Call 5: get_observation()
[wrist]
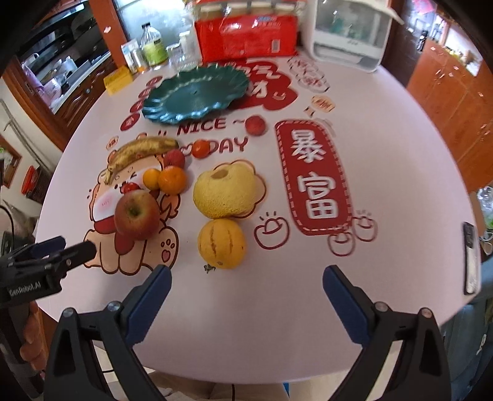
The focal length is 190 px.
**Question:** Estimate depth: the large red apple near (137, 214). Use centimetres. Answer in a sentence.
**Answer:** The depth is 19.8 cm.

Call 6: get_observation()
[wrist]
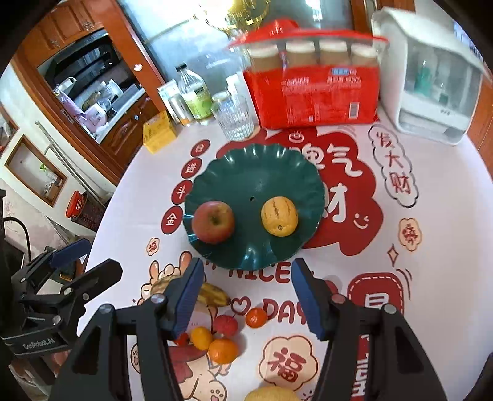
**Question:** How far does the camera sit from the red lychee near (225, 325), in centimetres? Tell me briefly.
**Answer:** 21.2 cm, roughly.

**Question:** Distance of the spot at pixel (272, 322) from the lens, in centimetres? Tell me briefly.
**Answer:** About 22.4 cm from the camera.

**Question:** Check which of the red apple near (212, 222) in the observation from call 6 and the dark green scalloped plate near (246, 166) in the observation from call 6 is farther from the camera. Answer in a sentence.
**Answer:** The dark green scalloped plate, it's more distant.

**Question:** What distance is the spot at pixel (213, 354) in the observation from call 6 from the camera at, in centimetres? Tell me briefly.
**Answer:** Roughly 19.2 cm from the viewpoint.

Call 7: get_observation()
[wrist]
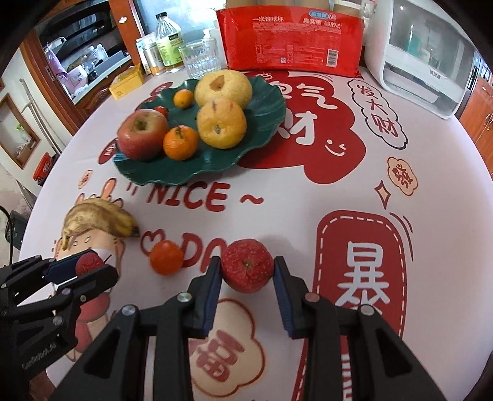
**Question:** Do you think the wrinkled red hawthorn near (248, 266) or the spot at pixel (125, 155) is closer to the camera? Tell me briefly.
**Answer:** The wrinkled red hawthorn near (248, 266), I think.

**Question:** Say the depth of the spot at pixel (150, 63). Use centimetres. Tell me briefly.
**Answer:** Looks like 37.0 cm.

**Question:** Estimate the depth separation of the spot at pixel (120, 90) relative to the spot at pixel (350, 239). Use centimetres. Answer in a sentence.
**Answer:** That's about 21.7 cm.

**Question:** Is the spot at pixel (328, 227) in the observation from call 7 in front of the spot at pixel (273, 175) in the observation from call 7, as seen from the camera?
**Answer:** Yes

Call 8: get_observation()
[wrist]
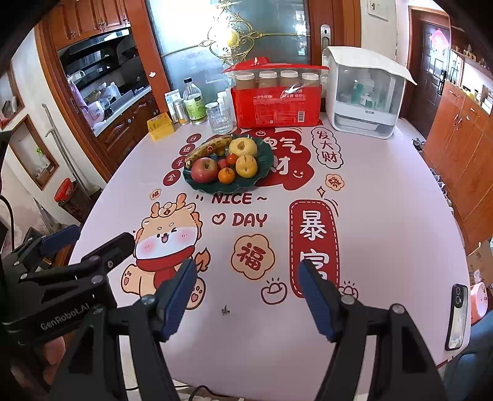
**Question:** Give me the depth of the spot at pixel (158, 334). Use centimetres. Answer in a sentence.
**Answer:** It's about 6.1 cm away.

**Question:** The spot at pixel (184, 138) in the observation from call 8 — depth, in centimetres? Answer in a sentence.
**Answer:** The camera is 63.3 cm from the spot at pixel (184, 138) in the observation from call 8.

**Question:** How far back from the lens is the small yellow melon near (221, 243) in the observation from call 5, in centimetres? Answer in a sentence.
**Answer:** It's about 18.0 cm away.

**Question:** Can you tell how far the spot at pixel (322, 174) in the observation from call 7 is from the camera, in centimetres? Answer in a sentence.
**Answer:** The camera is 17.7 cm from the spot at pixel (322, 174) in the observation from call 7.

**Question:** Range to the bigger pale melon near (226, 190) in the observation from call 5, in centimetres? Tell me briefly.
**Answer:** Estimated at 18.9 cm.

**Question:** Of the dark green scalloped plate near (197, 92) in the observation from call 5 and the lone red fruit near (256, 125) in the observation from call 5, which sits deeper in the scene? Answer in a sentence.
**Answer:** The farther one is the dark green scalloped plate.

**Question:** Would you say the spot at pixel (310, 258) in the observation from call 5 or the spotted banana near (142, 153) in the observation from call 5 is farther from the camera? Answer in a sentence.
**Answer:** The spotted banana near (142, 153) in the observation from call 5, it's more distant.

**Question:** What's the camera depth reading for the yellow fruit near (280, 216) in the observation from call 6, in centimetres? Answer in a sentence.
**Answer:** I'd estimate 23.9 cm.

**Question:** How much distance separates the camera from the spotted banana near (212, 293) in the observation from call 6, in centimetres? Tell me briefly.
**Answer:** Maybe 23.9 cm.

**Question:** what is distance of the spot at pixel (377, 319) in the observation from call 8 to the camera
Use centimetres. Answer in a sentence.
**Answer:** That's 6.2 cm.

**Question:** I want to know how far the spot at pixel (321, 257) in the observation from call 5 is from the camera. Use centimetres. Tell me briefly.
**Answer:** Roughly 21.5 cm.

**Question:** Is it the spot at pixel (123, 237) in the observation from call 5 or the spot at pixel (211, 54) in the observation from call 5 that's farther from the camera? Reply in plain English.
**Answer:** The spot at pixel (211, 54) in the observation from call 5, I'd say.

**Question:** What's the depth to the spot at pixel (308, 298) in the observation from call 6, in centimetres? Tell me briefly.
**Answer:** Roughly 8.4 cm.

